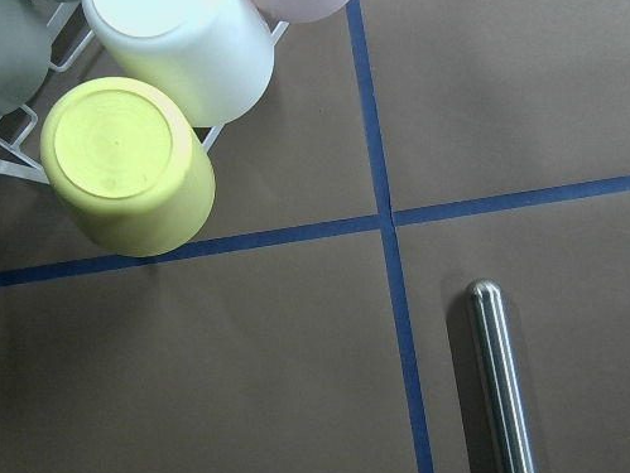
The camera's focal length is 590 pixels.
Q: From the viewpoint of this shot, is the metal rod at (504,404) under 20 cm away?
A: No
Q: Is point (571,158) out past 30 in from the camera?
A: No
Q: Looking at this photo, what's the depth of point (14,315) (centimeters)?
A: Approximately 39.0 cm.
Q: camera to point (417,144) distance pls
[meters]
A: 0.381 m.
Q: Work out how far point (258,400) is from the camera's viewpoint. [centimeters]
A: Around 38.1 cm.
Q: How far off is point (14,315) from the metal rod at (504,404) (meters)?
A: That's roughly 0.317 m.
